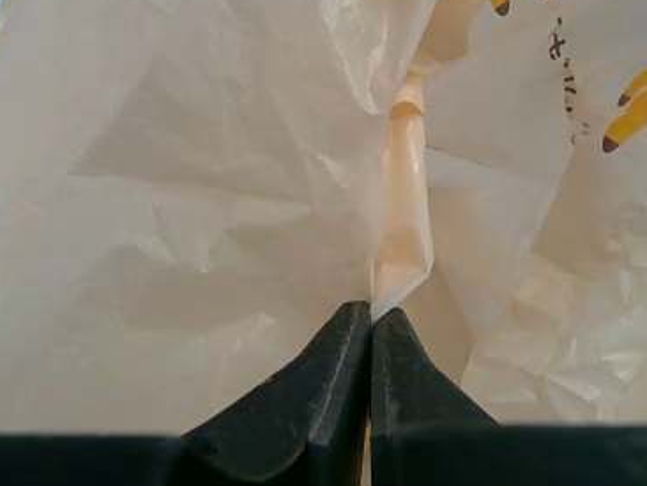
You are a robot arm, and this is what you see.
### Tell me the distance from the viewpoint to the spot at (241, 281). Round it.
17 centimeters

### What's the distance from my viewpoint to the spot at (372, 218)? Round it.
15 centimeters

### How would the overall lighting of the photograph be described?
Soft and somewhat dim

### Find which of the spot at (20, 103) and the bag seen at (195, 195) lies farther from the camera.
the spot at (20, 103)

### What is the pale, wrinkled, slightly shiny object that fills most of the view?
It appears to be a thin plastic bag or sheet.

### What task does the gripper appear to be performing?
Grasping a thin plastic sheet or bag

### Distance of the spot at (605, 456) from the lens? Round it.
3 centimeters

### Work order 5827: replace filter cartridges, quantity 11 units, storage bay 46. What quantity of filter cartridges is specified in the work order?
11 units

